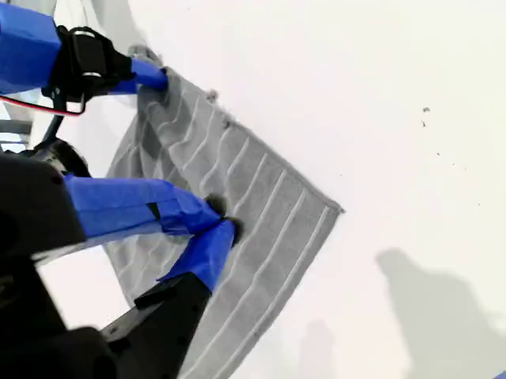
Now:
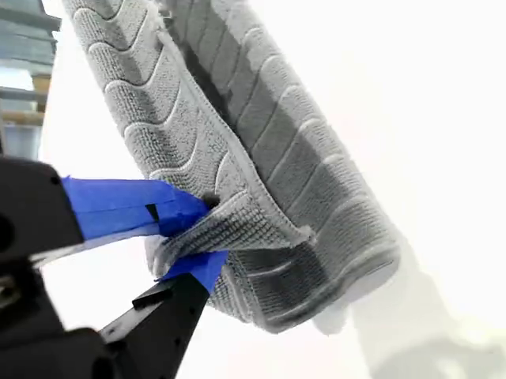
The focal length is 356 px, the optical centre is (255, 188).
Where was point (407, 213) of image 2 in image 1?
[321, 278]
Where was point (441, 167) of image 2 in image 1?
[333, 247]
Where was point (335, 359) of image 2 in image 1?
out of view
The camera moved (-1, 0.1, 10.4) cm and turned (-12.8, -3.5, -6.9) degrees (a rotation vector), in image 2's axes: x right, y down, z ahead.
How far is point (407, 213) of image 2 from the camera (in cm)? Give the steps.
Same point in image 1: (321, 278)
Lens distortion: small
Without the rotation = (321, 278) rotated by (12.8, 3.5, 6.9) degrees = (335, 206)
Disparity in x = 335 − 407 = -72 px
Pixels from centre = 335 − 255 = 80 px
Depth = (focal length × move right − pixels from centre × move ahead) / disparity = (356 × (-1) − 80 × 10.4) / (-72) = (-356 − 832) / (-72) = -1188 / (-72) = 16.5 cm
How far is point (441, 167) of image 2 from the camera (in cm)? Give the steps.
Same point in image 1: (333, 247)
Lens distortion: small
Without the rotation = (333, 247) rotated by (12.8, 3.5, 6.9) degrees = (352, 178)
Disparity in x = 352 − 441 = -89 px
Pixels from centre = 352 − 255 = 97 px
Depth = (focal length × move right − pixels from centre × move ahead) / disparity = (356 × (-1) − 97 × 10.4) / (-89) = (-356 − 1008.8) / (-89) = -1364.8 / (-89) = 15.3 cm
